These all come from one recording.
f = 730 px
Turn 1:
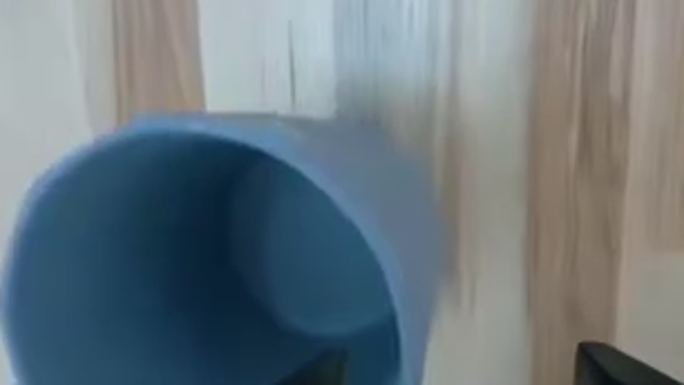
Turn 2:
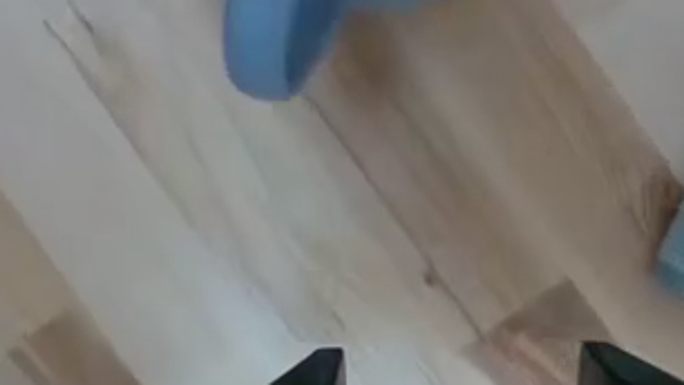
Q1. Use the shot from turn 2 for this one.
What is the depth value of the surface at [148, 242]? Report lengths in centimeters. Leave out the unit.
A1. 23.6

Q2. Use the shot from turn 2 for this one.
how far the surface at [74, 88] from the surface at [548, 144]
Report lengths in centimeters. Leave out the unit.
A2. 15.1

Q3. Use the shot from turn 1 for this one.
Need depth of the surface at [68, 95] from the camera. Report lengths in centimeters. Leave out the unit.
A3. 25.6

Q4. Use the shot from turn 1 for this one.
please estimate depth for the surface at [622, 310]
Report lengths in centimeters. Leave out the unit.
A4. 21.8

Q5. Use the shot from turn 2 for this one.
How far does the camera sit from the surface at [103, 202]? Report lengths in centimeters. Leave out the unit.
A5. 23.8

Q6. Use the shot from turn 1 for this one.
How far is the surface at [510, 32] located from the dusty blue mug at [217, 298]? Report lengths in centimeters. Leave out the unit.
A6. 12.0

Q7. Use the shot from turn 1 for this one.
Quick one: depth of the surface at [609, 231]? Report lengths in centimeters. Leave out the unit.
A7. 21.6

